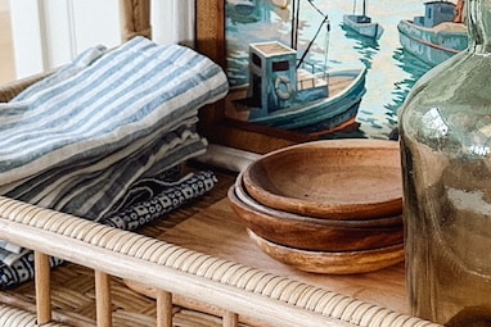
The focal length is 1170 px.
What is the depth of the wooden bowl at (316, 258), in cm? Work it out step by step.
Edges: (250, 239), (404, 248)
True span ≈ 12.5 cm
Span in the image = sqrt((404 - 250)^2 + (248 - 239)^2) = 154 px
Distance = focal length * true span / span in the image = 1170 * 12.5 / 154 = 95.0 cm
